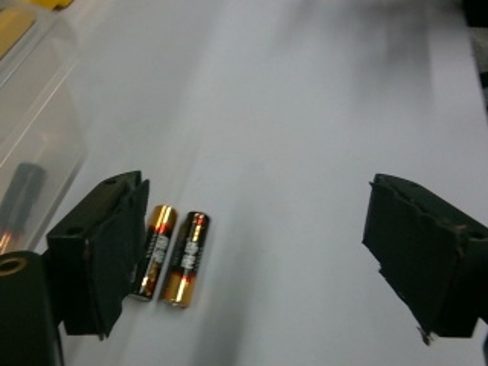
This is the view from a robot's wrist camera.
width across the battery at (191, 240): 1.4 cm.
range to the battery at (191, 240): 17.2 cm.
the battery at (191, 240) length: 4.9 cm.
